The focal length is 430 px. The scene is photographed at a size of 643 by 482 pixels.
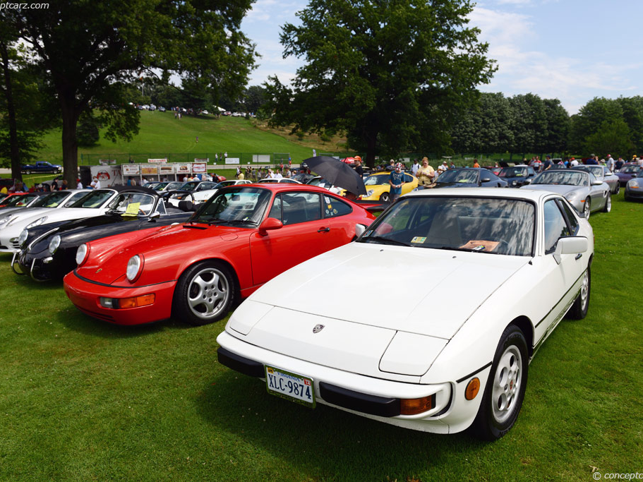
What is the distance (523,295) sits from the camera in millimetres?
2640

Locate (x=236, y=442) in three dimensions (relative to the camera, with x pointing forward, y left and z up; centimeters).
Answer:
(262, 53, -124)

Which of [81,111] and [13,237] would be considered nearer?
[13,237]

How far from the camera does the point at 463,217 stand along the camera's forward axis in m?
3.45

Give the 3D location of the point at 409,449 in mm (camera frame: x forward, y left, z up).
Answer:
(2526, -519, -1239)

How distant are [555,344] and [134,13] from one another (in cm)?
1892

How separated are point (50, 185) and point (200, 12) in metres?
13.3

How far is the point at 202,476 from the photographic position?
235 centimetres

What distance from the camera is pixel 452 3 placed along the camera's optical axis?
32164 mm

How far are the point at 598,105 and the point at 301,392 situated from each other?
95576 millimetres

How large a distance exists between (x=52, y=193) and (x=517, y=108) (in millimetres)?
83308

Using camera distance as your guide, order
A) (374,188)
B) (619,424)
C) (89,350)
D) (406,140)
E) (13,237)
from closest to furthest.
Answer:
(619,424), (89,350), (13,237), (374,188), (406,140)

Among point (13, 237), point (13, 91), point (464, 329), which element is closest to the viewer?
point (464, 329)

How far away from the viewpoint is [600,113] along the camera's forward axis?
255ft

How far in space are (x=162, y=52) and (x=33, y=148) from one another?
16970 mm

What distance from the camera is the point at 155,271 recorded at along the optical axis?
419 cm

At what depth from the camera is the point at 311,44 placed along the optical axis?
1230 inches

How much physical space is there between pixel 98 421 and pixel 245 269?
2.19m

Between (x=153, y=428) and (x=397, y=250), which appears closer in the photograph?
(x=153, y=428)

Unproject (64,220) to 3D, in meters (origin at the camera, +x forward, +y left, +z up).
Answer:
(8.17, 4.92, 0.39)

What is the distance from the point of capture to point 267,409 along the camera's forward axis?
2952mm

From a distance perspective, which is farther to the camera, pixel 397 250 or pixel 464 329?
pixel 397 250

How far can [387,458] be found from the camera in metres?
2.45
